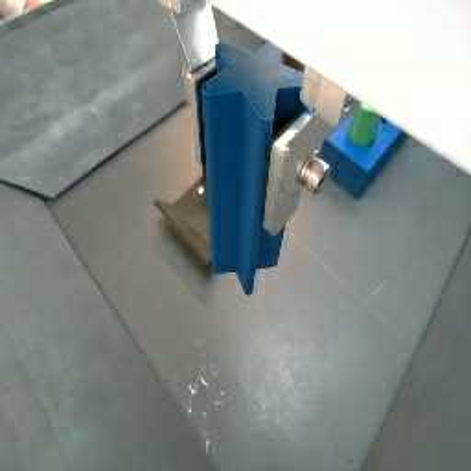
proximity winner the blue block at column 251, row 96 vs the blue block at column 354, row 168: The blue block at column 251, row 96.
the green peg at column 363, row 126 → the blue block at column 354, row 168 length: 5.0 cm.
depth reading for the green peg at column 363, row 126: 44.4 cm.
